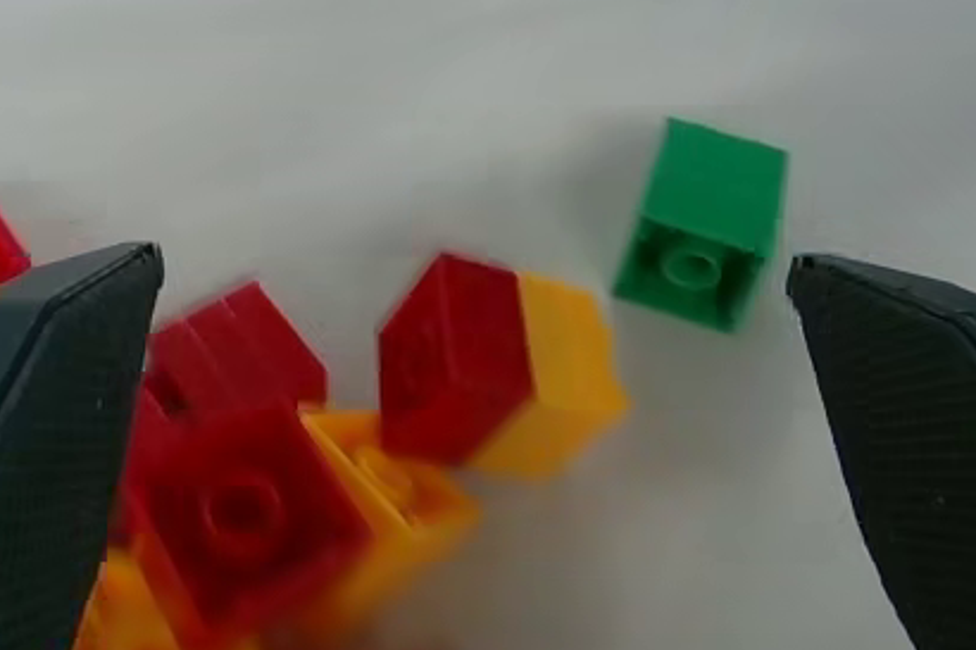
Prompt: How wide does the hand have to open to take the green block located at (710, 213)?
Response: 2.9 centimeters

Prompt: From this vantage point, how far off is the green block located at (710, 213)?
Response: 20.8 centimeters

